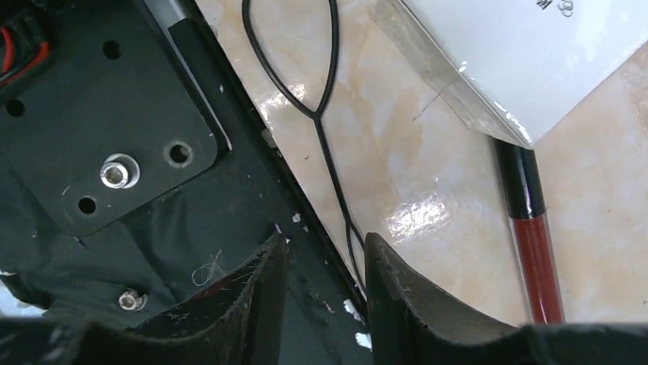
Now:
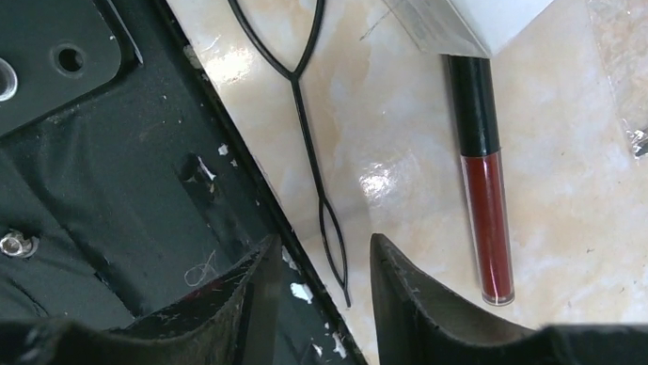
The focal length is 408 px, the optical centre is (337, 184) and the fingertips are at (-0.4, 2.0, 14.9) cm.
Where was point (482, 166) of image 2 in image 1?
[529, 228]
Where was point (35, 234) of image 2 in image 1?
[145, 292]
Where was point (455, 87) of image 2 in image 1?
[500, 158]
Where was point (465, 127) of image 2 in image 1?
[511, 193]
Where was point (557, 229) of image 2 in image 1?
[610, 281]
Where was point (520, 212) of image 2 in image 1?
[571, 265]
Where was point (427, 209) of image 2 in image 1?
[479, 264]
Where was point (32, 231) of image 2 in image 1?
[143, 290]
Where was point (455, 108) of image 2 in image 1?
[502, 176]
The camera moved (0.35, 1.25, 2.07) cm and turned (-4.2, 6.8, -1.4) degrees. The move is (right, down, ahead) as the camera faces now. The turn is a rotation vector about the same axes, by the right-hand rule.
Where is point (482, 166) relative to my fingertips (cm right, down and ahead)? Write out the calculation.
Same point in image 1: (529, 228)
Lens distortion: small
With the camera's turn undone = (529, 228) rotated by (4.2, -6.8, 1.4) degrees = (471, 200)
Shift in y = 200 - 166 = 34 px
Pixels from centre = 200 - 184 = 16 px
Depth = (focal length * move down - pixels from centre * move ahead) / shift = (408 * 1.25 - 16 * 2.07) / 34 = (510 - 33.12) / 34 = 476.88 / 34 = 14.0 cm
Right of the camera = (x - centre x) * depth / focal length = (482 - 337) * 14.0 / 408 = 5.0 cm
Down from the camera = (y - centre y) * depth / focal length = (166 - 184) * 14.0 / 408 = -0.6 cm
Offset = (right, down, depth) - fingertips = (5.0, -0.6, 14.0) - (-0.4, 2.0, 14.9) = (5.4, -2.6, -0.9) cm
Between the fingers? no
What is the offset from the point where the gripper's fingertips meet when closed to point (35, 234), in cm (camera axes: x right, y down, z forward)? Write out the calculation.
Same point in image 1: (145, 292)
Lens distortion: small
With the camera's turn undone = (145, 292) rotated by (4.2, -6.8, 1.4) degrees = (84, 261)
Shift in x = 84 - 35 = 49 px
Pixels from centre = 84 - 337 = -253 px
Depth = (focal length * move right - pixels from centre * move ahead) / shift = (408 * 0.35 - (-253) * 2.07) / 49 = (142.8 - (-523.71)) / 49 = 666.51 / 49 = 13.6 cm
Right of the camera = (x - centre x) * depth / focal length = (35 - 337) * 13.6 / 408 = -10.1 cm
Down from the camera = (y - centre y) * depth / focal length = (234 - 184) * 13.6 / 408 = 1.7 cm
Offset = (right, down, depth) - fingertips = (-10.1, 1.7, 13.6) - (-0.4, 2.0, 14.9) = (-9.7, -0.3, -1.3) cm
Between the fingers? no
